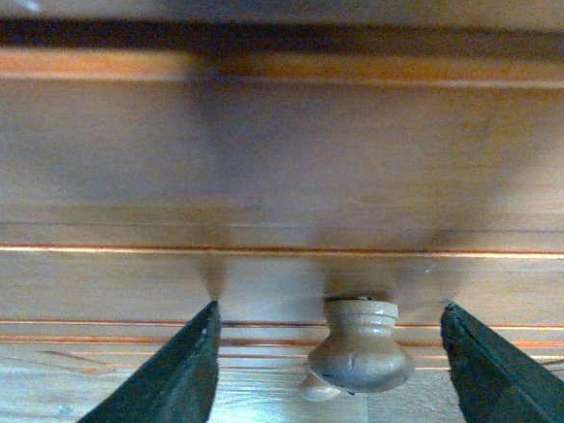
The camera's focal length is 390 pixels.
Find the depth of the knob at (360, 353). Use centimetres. 8.6 centimetres.
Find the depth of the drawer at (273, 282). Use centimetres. 9.0 centimetres.
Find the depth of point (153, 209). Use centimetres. 6.2 centimetres.
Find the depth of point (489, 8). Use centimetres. 3.5 centimetres.
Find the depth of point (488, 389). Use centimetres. 7.6 centimetres.
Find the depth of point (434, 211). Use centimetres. 6.0 centimetres.
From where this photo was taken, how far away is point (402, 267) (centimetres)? 7.9 centimetres.
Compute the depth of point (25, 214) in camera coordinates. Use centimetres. 6.4 centimetres.
